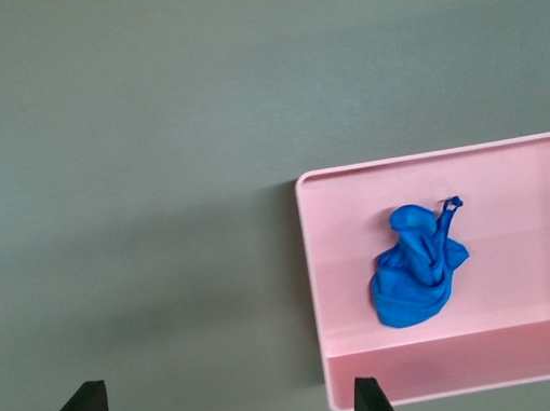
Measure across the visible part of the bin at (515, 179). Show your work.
Physical span ≈ 25.3 cm
Opposite edges: (446, 150), (485, 388)
Span in the image = √((485 - 446)² + (388 - 150)²) = 241 px
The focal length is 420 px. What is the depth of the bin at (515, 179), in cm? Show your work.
Distance from the camera = focal length · physical span / span in the image = 420 · 25.3 / 241 = 44.1 cm
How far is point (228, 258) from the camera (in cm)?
47.8
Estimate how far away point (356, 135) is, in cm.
45.6
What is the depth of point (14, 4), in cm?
42.7
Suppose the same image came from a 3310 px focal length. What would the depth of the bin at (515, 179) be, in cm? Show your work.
Distance from the camera = focal length · physical span / span in the image = 3310 · 25.3 / 241 = 347.5 cm
